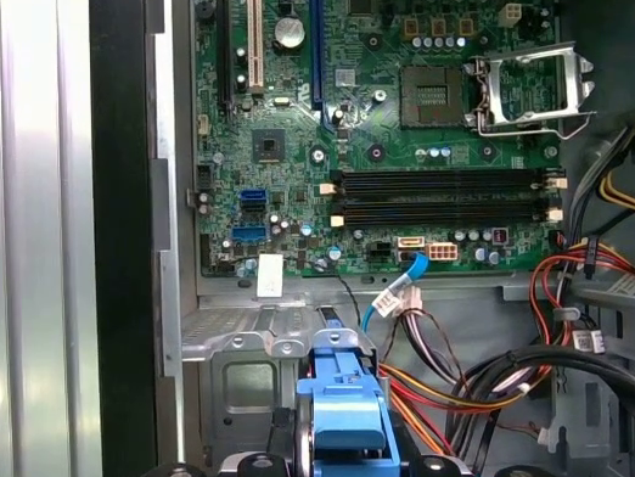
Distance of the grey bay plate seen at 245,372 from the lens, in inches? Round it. Depth: 13 inches.
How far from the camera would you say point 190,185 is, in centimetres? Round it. I'd say 30 centimetres.
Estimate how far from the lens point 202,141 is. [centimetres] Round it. Its depth is about 31 centimetres.
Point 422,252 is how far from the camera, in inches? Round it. Somewhere near 12 inches.
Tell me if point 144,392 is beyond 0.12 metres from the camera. Yes
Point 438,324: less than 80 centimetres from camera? Yes
